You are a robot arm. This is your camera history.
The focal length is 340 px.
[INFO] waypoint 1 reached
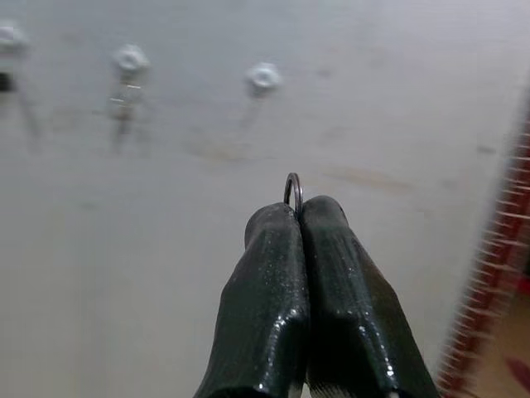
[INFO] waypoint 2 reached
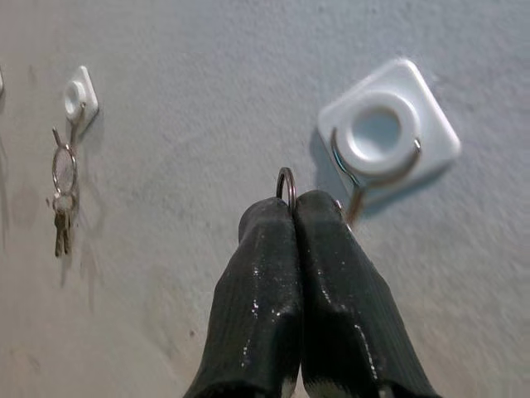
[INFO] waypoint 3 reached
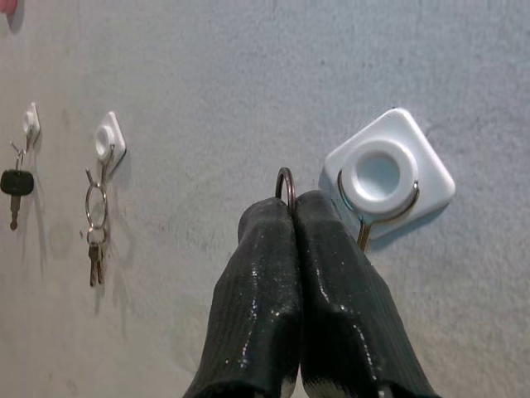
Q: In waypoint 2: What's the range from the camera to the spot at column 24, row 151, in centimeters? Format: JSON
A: {"answer_cm": 34.4}
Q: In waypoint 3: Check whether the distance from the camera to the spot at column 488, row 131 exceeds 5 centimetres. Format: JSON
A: {"answer": true}
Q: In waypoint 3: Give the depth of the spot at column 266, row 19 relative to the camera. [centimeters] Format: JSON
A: {"answer_cm": 16.4}
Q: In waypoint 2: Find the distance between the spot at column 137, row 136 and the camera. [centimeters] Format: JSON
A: {"answer_cm": 21.5}
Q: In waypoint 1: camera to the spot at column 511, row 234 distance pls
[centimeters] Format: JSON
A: {"answer_cm": 63.0}
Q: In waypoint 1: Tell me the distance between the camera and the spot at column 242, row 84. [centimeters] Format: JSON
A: {"answer_cm": 59.2}
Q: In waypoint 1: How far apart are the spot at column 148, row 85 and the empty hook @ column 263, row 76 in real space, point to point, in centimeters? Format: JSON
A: {"answer_cm": 20.7}
